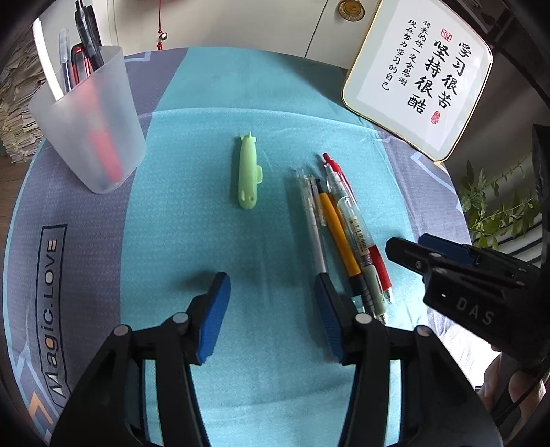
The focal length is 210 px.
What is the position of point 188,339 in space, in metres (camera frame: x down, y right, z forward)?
(0.045, -0.034, 0.068)

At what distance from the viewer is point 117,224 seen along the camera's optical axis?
12.2 centimetres

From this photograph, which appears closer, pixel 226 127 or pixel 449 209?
pixel 226 127

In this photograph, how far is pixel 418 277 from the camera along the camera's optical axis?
164 millimetres

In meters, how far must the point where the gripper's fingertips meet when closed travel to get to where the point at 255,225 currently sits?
0.041

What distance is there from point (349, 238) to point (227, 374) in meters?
0.128

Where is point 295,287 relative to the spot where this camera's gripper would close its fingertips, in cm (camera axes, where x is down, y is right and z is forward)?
(0.8, 1.3, 0.7)

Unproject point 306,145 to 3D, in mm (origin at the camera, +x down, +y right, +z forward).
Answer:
(-74, 28, 187)

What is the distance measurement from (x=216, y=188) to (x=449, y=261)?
16.1 cm

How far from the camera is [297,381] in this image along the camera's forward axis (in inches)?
4.41

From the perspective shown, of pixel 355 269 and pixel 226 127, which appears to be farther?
pixel 226 127

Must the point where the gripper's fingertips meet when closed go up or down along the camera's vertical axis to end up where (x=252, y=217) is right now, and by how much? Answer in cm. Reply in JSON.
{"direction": "up", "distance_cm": 4.0}

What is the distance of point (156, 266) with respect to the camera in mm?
121

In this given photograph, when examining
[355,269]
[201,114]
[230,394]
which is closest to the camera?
[230,394]

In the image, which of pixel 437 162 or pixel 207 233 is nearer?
pixel 207 233

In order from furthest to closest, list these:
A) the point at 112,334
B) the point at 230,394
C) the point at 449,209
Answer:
the point at 449,209 → the point at 230,394 → the point at 112,334

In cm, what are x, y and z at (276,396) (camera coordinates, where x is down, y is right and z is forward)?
(11.3, 0.0, 10.5)

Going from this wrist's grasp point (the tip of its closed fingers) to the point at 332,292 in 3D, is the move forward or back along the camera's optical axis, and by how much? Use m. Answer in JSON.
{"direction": "back", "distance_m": 0.032}

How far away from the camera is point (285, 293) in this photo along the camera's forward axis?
13.4 centimetres

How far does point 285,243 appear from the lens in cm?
14.8

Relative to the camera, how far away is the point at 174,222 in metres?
0.134

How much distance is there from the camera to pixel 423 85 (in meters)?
0.179

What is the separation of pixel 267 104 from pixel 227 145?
0.246 feet

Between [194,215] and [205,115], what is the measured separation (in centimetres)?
10.5

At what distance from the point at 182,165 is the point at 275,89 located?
0.486 feet

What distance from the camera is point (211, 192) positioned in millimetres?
149

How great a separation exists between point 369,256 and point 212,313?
118mm
